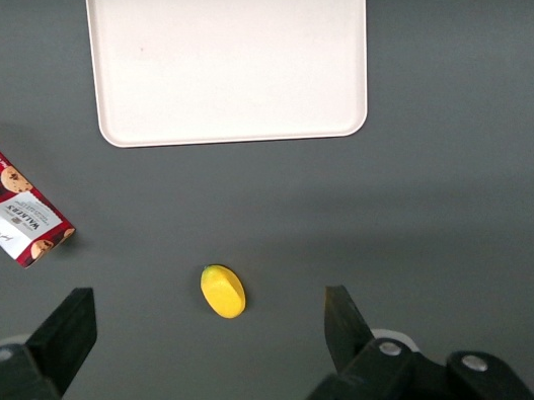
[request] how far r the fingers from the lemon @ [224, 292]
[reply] The fingertips are 0.415 metres from the lemon @ [224, 292].
